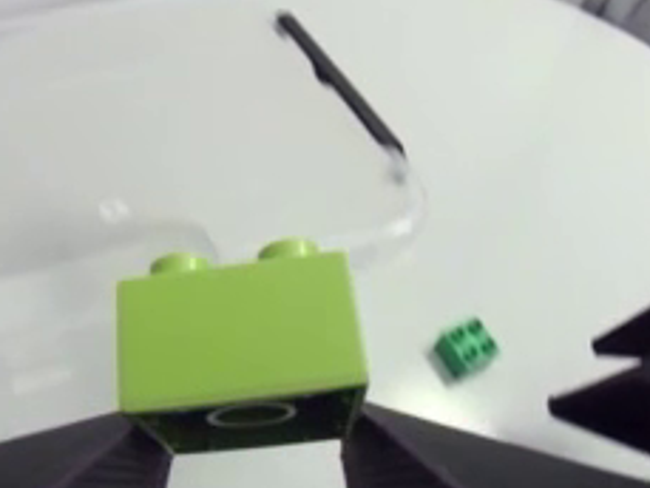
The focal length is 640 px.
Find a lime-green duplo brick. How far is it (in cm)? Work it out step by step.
Position in the image: (237, 339)
Opposite edges: (119, 361), (358, 334)
Apparent size = √((358 − 119)² + (361 − 334)²) = 241 px
Real size ≈ 3.5 cm
Distance = focal length × real size ÷ apparent size = 640 × 3.5 ÷ 241 = 9.3 cm
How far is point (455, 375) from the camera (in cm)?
40.6
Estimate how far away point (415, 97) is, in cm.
58.8
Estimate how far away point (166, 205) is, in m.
0.439
